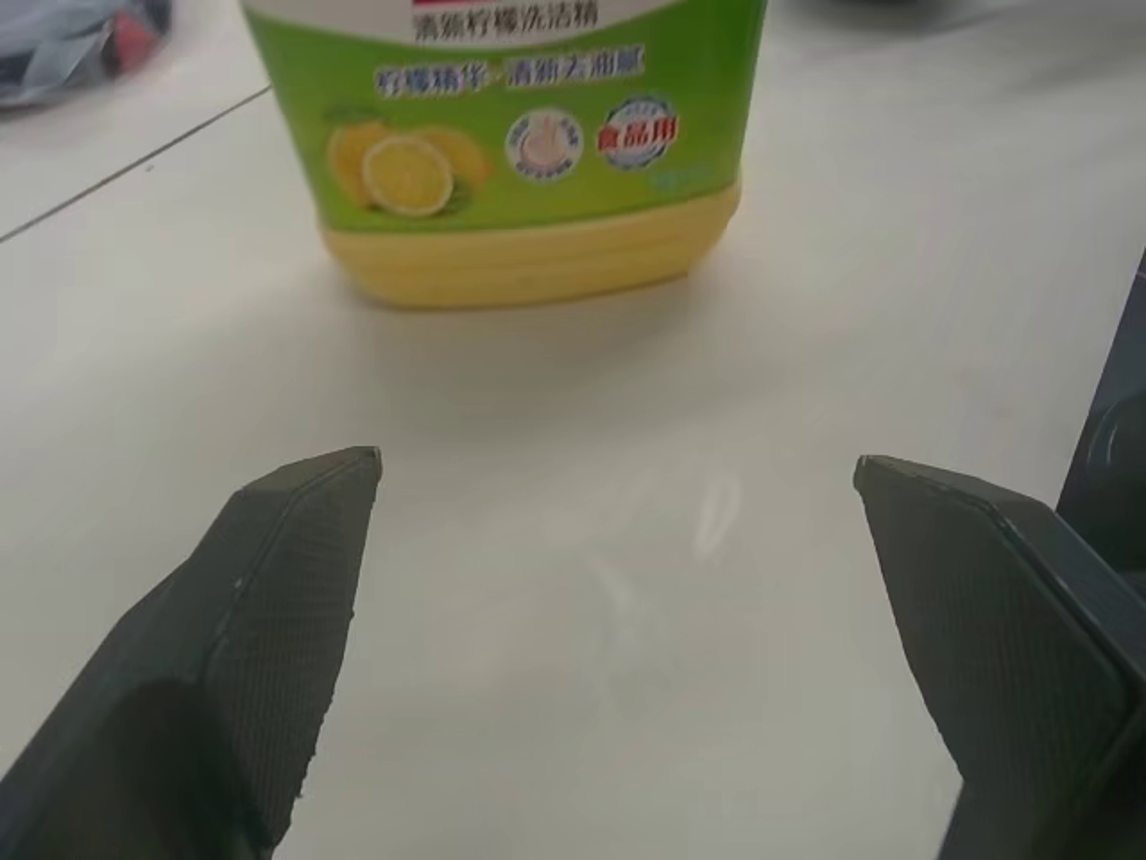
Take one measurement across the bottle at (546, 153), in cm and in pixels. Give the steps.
True size ≈ 12.4 cm
Edge pixels: (299, 153), (740, 153)
Size in pixels = 740 - 299 = 441 px
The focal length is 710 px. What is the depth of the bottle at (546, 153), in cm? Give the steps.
Distance from the camera = focal length · true size / size in pixels = 710 · 12.4 / 441 = 20.0 cm
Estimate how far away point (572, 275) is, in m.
0.224
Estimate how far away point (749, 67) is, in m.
0.185
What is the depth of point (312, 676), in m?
0.074
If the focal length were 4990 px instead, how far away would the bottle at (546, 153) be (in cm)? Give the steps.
Distance from the camera = focal length · true size / size in pixels = 4990 · 12.4 / 441 = 140.3 cm
